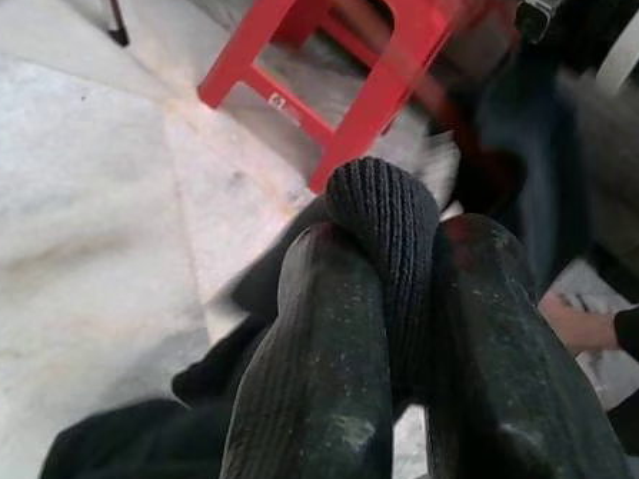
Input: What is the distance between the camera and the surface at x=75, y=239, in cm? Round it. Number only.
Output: 87
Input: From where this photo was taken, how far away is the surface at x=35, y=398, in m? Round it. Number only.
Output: 0.74
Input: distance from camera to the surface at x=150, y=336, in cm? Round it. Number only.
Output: 84
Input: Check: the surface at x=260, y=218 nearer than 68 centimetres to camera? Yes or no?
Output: No
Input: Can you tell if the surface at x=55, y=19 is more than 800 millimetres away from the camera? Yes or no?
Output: Yes
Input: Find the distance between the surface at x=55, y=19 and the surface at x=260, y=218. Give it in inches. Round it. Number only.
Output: 21
